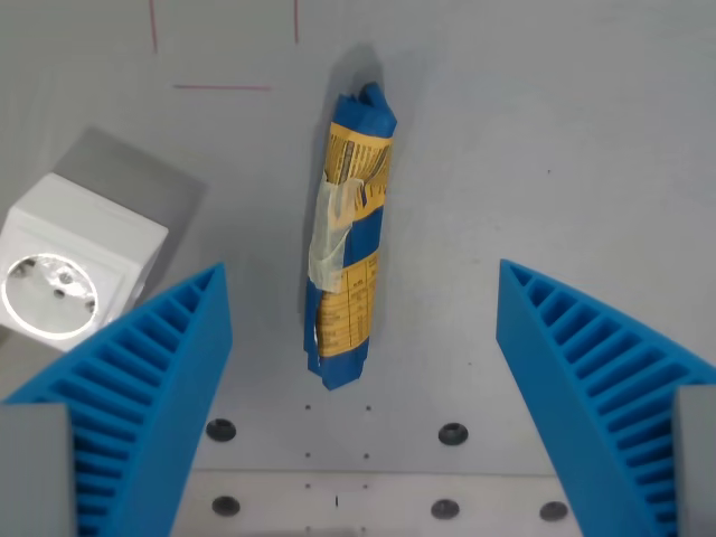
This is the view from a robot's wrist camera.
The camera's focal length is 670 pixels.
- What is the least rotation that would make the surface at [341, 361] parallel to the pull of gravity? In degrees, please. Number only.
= 62
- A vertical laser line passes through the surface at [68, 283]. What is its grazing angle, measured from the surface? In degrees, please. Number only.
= 69
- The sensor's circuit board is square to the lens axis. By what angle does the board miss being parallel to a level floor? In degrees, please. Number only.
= 26
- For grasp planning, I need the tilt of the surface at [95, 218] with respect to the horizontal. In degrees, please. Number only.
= 86
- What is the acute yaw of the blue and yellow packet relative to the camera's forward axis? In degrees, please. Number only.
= 6
